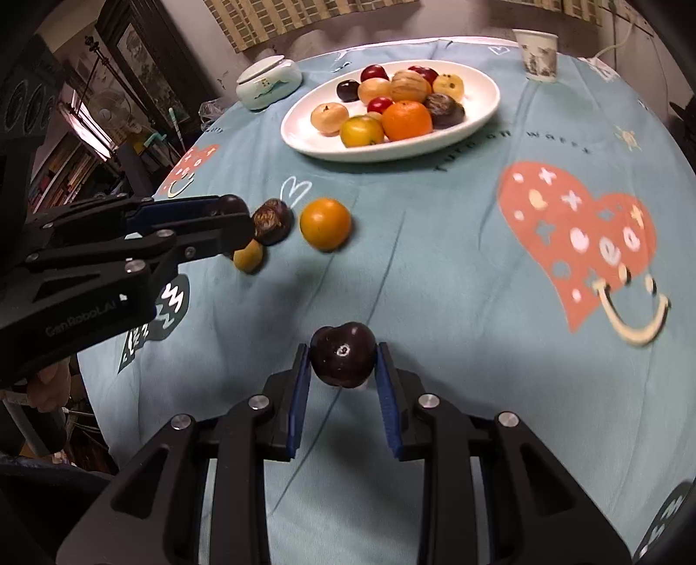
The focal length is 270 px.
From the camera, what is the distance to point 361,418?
139mm

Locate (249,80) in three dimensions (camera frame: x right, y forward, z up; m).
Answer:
(-0.179, 0.374, 0.385)

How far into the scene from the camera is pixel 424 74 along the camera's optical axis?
234mm

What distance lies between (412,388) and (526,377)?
85 mm

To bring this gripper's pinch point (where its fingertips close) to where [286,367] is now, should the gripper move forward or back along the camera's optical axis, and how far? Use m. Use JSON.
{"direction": "forward", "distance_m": 0.039}

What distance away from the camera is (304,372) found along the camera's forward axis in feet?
0.319

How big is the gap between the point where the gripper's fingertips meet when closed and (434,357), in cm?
5.2

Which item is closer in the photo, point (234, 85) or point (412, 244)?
point (412, 244)

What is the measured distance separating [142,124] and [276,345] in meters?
2.323

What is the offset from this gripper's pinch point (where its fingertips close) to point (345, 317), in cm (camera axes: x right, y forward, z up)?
(0.0, 4.3, 1.5)

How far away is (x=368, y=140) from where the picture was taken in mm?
201

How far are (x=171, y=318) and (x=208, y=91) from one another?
5.543ft

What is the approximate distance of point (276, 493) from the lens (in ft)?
0.419

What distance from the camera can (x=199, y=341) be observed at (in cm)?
20.5

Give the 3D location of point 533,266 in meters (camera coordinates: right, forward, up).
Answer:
(0.122, 0.140, 0.011)

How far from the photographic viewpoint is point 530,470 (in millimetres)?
45

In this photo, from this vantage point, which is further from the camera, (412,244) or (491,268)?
(412,244)

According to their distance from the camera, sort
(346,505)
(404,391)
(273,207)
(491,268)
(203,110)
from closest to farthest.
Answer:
(404,391) → (346,505) → (491,268) → (273,207) → (203,110)

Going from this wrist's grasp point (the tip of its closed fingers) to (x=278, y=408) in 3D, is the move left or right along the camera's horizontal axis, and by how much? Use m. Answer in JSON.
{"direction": "left", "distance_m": 0.021}

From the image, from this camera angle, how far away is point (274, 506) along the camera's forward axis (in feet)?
0.404

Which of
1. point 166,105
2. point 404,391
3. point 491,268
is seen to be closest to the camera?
point 404,391

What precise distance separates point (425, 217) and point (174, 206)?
16.3cm

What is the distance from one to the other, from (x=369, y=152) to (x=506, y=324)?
0.525 ft

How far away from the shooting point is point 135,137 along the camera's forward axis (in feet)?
4.892

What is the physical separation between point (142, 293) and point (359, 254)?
0.479ft

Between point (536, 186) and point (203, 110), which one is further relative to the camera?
point (203, 110)

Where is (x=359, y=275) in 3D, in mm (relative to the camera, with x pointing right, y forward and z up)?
(10, 182, 6)
